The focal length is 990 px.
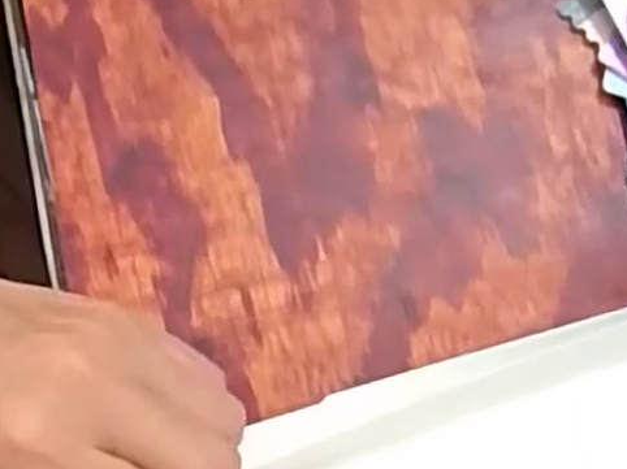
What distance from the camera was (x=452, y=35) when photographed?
0.386 metres

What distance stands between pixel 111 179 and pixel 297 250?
0.072 meters

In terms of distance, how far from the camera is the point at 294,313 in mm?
353

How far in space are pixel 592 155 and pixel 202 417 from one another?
0.188m

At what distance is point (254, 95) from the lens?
374 millimetres

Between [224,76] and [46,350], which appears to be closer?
[46,350]

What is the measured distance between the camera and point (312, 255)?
14.10 inches

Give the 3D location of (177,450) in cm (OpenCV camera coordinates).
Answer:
(-3.7, 5.9, 26.7)

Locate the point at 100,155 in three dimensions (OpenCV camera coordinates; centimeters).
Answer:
(-7.7, -2.9, 36.4)

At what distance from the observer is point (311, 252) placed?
0.358 meters

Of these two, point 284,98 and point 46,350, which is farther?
point 284,98

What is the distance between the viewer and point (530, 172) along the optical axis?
1.221 feet

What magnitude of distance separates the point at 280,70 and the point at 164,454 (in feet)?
0.549

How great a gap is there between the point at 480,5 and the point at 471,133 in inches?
2.06

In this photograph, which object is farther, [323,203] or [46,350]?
[323,203]

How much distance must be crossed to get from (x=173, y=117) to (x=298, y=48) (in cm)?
5.4

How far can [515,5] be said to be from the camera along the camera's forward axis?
39.1 centimetres

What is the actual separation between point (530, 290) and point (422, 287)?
40 millimetres

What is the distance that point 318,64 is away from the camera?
380 mm

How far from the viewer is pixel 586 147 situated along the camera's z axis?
0.376m

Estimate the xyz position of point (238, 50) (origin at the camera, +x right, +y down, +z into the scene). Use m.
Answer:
(-0.028, -0.069, 0.379)
